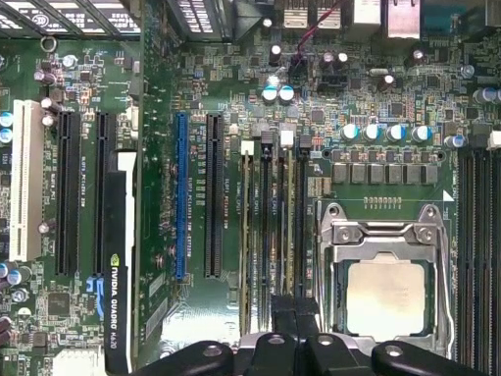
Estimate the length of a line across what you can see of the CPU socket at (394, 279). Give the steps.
Physical span ≈ 7.5 cm
Edge pixels: (315, 278), (448, 281)
Span in pixels = √((448 − 315)² + (281 − 278)²) = 133 px
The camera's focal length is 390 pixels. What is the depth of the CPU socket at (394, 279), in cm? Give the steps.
Depth = focal length × physical span ÷ span in pixels = 390 × 7.5 ÷ 133 = 22.0 cm
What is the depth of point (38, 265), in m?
0.22
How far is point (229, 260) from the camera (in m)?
0.22
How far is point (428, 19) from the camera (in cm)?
21.8
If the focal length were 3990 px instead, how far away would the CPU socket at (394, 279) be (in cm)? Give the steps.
Depth = focal length × physical span ÷ span in pixels = 3990 × 7.5 ÷ 133 = 225.0 cm
